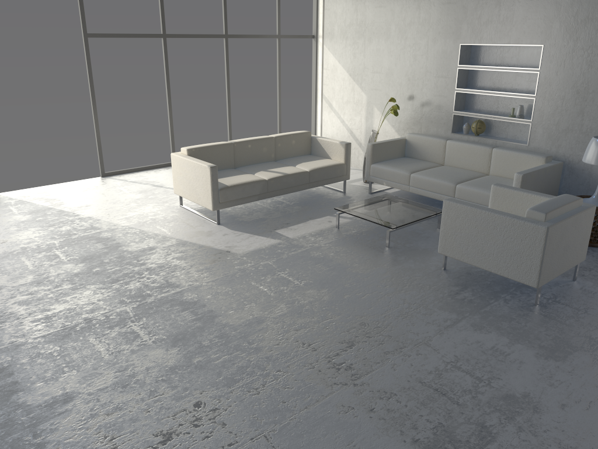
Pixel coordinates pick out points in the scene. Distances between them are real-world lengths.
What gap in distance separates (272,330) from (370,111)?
438cm

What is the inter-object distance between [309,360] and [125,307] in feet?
4.54

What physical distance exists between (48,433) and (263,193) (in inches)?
130

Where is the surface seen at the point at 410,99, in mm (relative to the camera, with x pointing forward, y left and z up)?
(6363, -1367, 1539)

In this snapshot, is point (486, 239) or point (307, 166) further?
point (307, 166)

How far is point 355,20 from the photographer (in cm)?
675

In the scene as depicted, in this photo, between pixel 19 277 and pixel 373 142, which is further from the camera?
pixel 373 142

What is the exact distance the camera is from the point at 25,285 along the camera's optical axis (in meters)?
3.83

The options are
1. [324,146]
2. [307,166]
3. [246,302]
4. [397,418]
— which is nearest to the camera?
[397,418]

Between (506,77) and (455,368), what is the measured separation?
12.7 ft

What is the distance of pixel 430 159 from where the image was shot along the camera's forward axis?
19.8 feet

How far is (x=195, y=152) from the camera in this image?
537cm

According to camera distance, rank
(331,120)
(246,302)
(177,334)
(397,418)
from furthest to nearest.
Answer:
(331,120)
(246,302)
(177,334)
(397,418)

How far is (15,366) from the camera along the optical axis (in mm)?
2883

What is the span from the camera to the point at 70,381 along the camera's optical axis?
2764mm

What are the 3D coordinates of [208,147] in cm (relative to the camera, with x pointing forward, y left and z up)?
(545, 95, 81)

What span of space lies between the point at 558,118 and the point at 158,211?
4.14m

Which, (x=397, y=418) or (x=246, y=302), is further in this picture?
(x=246, y=302)

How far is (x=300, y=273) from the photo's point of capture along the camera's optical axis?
159 inches

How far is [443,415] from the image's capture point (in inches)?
99.3

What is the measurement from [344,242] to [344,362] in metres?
1.84

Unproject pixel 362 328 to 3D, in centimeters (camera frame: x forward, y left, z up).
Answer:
(327, -40, -66)

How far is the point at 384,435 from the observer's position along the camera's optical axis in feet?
7.87
